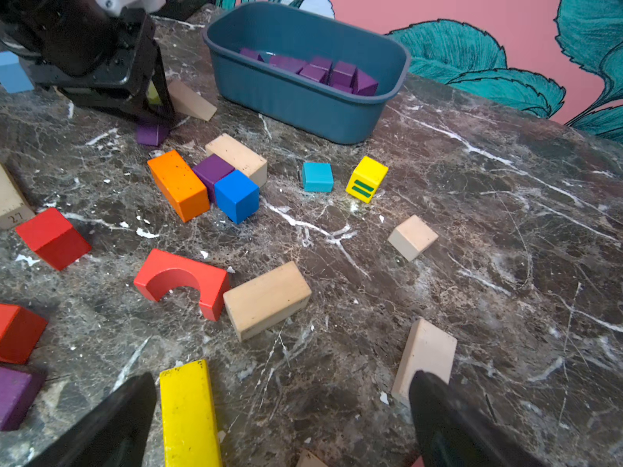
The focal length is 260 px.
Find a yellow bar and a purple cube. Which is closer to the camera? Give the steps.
Yellow bar: pixel (187, 408), depth ≈ 16.3 cm
Purple cube: pixel (213, 169), depth ≈ 25.1 cm
Comparison: 16.3 < 25.1
Answer: yellow bar
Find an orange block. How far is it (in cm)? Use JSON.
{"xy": [178, 186], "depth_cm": 23.6}
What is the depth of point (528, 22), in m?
0.382
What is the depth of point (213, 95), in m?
0.364
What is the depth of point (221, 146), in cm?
26.8
